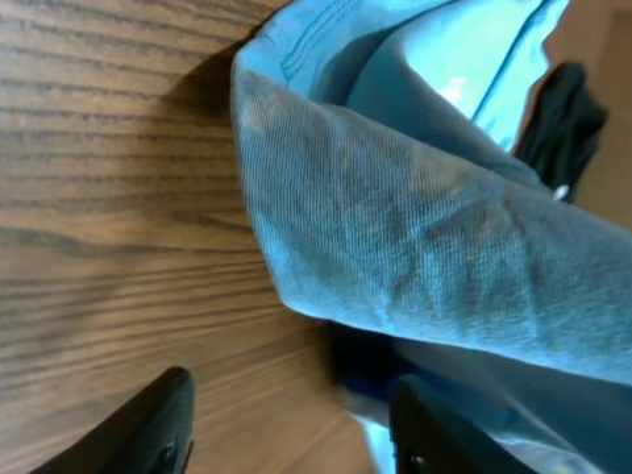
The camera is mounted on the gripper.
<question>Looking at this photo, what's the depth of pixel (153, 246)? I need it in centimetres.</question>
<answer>15.7cm</answer>
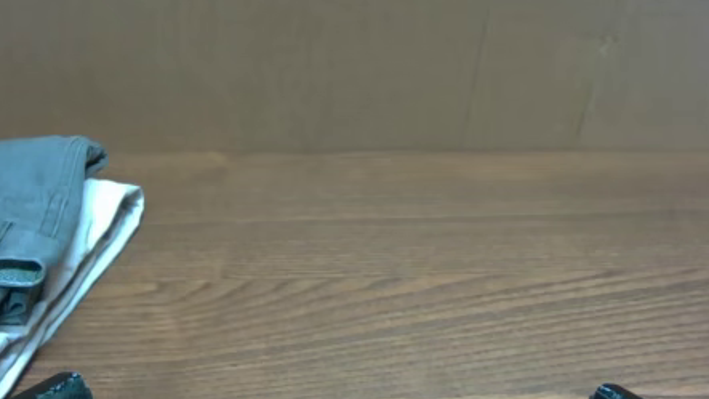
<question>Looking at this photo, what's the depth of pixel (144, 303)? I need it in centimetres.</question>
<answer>36.3cm</answer>
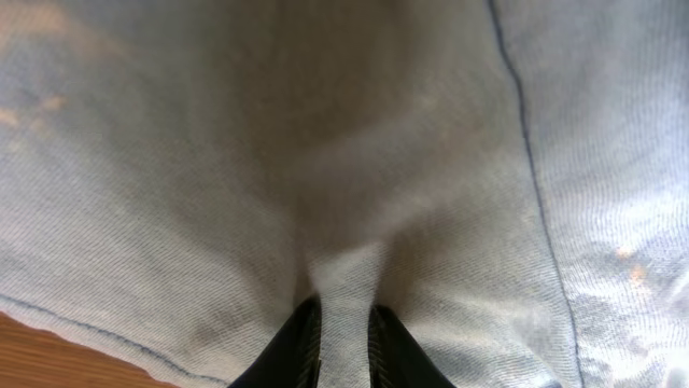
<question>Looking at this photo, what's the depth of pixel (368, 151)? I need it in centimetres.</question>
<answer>6.9cm</answer>
